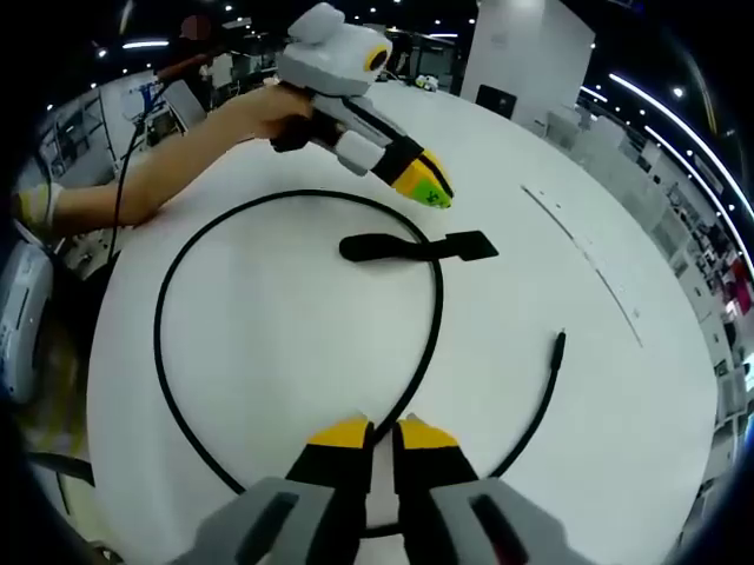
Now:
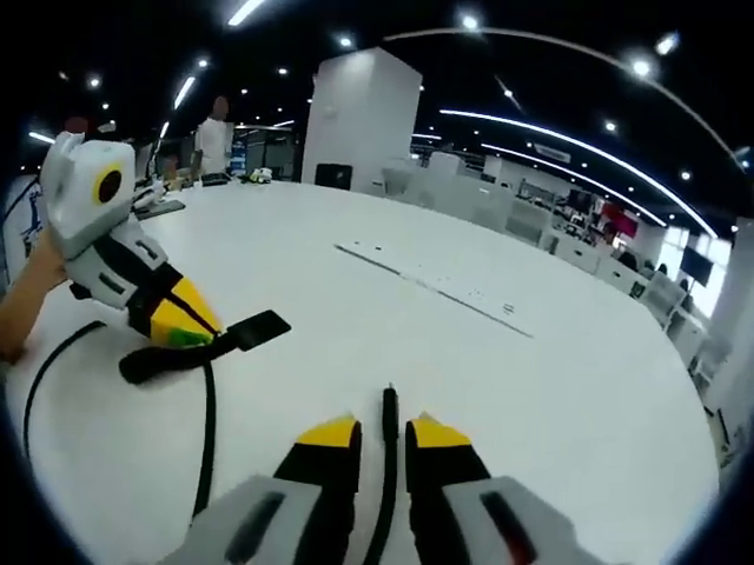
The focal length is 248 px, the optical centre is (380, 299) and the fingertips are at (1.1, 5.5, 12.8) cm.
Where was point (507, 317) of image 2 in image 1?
[633, 320]
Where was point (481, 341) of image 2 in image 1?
[614, 329]
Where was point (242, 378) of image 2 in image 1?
[462, 285]
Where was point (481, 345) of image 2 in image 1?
[613, 332]
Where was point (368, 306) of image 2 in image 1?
[551, 260]
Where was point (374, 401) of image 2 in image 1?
[549, 339]
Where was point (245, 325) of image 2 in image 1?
[460, 237]
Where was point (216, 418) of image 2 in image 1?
[441, 315]
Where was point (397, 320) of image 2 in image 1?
[570, 283]
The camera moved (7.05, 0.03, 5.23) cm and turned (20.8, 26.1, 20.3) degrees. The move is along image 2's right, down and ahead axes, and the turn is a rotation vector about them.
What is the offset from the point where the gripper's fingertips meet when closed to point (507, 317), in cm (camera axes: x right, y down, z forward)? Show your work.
Same point in image 1: (633, 320)
Lens distortion: too large to triangulate
Estimated depth ≈ 25.1 cm
Right of the camera ≈ 14.1 cm
Down from the camera ≈ 2.0 cm
Offset = (right, down, depth) − fingertips = (14.1, 2.0, 25.1) − (1.1, 5.5, 12.8) = (13.0, -3.5, 12.3) cm
Between the fingers? no
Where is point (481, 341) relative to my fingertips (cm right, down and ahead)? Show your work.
Same point in image 1: (614, 329)
Lens distortion: too large to triangulate
Estimated depth ≈ 20.7 cm
Right of the camera ≈ 9.0 cm
Down from the camera ≈ 3.8 cm
Offset = (right, down, depth) − fingertips = (9.0, 3.8, 20.7) − (1.1, 5.5, 12.8) = (7.9, -1.7, 7.9) cm
Between the fingers? no
